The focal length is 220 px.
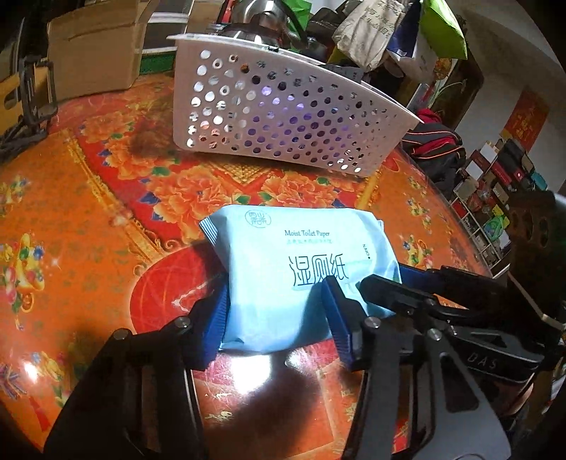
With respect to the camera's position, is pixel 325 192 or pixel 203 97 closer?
pixel 203 97

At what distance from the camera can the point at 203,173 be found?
0.203 m

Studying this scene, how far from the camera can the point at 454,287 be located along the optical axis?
12.9 cm

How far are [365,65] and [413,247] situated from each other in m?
0.809

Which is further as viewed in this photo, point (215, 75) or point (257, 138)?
point (257, 138)

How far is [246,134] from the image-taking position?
19.7 centimetres

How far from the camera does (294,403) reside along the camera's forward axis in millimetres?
100

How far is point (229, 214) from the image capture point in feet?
0.422

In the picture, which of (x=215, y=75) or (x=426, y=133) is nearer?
(x=215, y=75)

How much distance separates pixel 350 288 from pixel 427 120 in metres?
0.952

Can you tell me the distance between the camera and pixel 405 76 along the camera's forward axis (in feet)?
2.438

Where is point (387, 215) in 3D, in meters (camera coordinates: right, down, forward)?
(0.146, -0.014, 0.263)

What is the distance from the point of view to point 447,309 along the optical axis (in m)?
0.087

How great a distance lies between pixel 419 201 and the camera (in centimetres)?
33.9

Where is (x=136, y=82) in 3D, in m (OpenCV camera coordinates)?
(-0.307, -0.312, 0.324)

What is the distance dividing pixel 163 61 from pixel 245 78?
462 millimetres

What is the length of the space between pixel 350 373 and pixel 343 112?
0.740 ft

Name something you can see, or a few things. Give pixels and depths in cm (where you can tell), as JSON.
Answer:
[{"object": "black stand", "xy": [35, 92]}, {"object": "cardboard box", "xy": [95, 46]}, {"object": "white perforated basket", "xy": [283, 105], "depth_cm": 17.5}]
